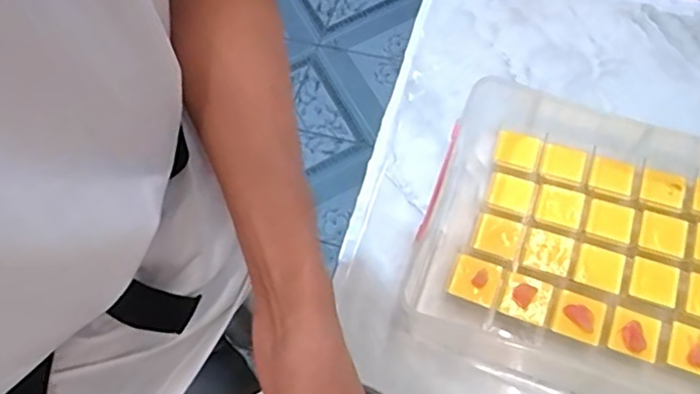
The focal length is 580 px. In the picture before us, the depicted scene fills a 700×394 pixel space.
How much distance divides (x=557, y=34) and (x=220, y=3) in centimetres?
47.6

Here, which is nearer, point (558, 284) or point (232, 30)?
point (232, 30)

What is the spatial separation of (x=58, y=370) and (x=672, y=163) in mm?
550

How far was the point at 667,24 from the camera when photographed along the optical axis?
67.1 cm

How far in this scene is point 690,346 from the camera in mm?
491

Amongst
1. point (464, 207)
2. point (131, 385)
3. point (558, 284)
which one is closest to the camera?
point (131, 385)

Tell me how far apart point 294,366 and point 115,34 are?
0.722ft

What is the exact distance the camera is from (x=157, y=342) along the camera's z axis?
0.415 metres

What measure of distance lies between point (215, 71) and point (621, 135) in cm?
40.3

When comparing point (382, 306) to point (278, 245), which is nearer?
point (278, 245)

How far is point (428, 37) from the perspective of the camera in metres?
0.716

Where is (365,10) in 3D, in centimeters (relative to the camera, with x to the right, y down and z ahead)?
(5.0, -58.9, 178.4)

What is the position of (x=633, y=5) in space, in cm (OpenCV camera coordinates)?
(35.5, -24.0, 68.7)

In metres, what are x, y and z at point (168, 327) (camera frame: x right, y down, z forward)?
(-0.123, 0.088, 0.408)

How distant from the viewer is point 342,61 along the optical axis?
1.702 meters

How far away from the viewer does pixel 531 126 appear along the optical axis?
594 millimetres

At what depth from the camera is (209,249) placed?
429 millimetres

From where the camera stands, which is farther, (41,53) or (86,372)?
(86,372)

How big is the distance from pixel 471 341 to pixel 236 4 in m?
0.368

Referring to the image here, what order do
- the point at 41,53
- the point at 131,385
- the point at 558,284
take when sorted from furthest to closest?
the point at 558,284
the point at 131,385
the point at 41,53

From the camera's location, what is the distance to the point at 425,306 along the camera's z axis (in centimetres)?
57.0

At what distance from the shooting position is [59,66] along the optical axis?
0.248m

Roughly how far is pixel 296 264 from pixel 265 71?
126 mm
